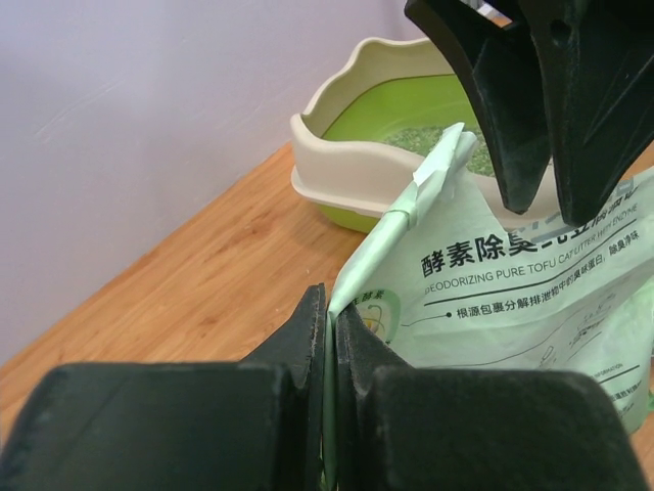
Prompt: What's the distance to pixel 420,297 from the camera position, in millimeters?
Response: 175 mm.

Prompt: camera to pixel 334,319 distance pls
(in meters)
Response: 0.111 m.

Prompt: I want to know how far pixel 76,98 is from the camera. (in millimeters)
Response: 532 mm.

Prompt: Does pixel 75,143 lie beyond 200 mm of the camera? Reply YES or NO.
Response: YES.

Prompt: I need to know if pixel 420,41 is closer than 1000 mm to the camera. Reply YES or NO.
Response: YES.

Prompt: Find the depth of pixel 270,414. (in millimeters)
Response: 33 mm.

